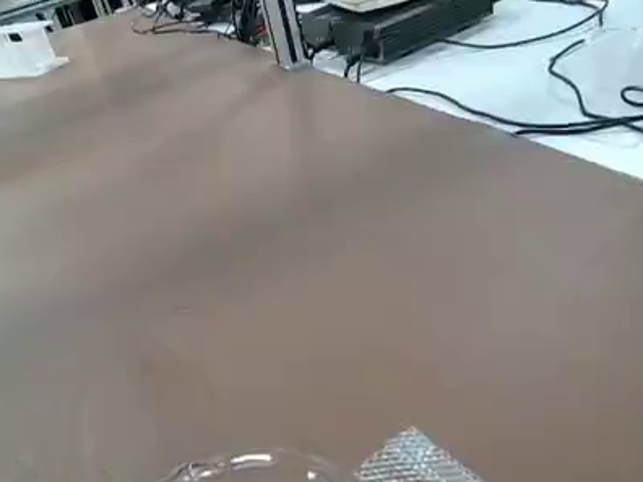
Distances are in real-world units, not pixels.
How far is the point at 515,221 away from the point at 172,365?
297 millimetres

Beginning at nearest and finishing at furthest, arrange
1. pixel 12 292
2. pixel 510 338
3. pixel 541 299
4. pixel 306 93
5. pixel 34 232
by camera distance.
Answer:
pixel 510 338 → pixel 541 299 → pixel 12 292 → pixel 34 232 → pixel 306 93

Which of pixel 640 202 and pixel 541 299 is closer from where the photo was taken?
pixel 541 299

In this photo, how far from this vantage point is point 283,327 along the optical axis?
0.47 meters

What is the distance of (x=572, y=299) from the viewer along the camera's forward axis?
42.5 cm

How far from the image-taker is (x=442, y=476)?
0.603 ft

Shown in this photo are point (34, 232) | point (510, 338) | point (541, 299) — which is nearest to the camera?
point (510, 338)

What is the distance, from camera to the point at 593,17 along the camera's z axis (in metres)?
0.95

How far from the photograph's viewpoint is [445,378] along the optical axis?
1.269ft

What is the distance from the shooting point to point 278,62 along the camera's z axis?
1.05 metres

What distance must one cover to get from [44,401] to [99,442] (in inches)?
3.02

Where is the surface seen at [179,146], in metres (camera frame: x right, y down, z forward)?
(-0.190, -0.125, 0.846)

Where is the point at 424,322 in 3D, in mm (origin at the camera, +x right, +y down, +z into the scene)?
(72, 57, 438)

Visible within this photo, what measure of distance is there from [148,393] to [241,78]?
733mm

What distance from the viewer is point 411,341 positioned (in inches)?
16.63

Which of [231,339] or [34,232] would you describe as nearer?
[231,339]

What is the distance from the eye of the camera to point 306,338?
449 mm

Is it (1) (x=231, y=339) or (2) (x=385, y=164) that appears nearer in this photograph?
(1) (x=231, y=339)

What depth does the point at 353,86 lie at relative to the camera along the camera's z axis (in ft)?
2.94

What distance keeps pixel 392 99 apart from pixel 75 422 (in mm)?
568

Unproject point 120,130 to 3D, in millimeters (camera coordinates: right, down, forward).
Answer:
(-306, -167, 964)

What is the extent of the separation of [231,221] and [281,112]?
294mm

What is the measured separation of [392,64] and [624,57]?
336mm
